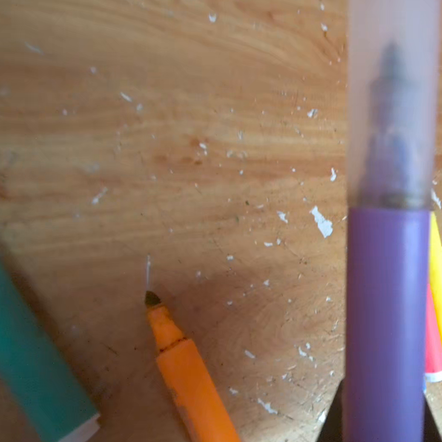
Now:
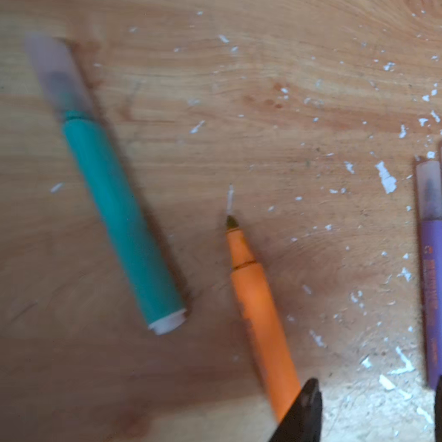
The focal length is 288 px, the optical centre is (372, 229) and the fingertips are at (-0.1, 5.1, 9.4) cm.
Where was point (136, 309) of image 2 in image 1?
[28, 430]
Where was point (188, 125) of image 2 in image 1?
[87, 195]
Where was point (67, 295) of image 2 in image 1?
out of view
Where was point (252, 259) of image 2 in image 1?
[181, 336]
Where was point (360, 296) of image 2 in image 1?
[308, 349]
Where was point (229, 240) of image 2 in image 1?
[150, 319]
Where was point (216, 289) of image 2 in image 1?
[138, 379]
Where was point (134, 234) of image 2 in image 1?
[19, 338]
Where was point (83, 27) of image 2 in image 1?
out of view
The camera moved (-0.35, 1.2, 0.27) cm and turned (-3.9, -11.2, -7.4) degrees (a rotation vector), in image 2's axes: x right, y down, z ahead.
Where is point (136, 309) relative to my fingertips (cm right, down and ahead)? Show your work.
Match in image 1: (28, 430)
Lens distortion: small, but non-square pixels can throw off triangulation
Estimated depth ~ 13.7 cm
Right of the camera ~ -11.3 cm
Down from the camera ~ 3.6 cm
Offset = (right, down, depth) - fingertips = (-11.3, 3.6, 13.7) - (-0.1, 5.1, 9.4) = (-11.2, -1.5, 4.3) cm
Between the fingers? no
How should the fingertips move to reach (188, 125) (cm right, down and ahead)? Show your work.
Match in image 1: (87, 195)
Lens distortion: small, but non-square pixels can throw off triangulation
Estimated depth ~ 15.5 cm
Right of the camera ~ -9.9 cm
Down from the camera ~ -5.3 cm
Offset = (right, down, depth) - fingertips = (-9.9, -5.3, 15.5) - (-0.1, 5.1, 9.4) = (-9.8, -10.4, 6.1) cm
Between the fingers? no
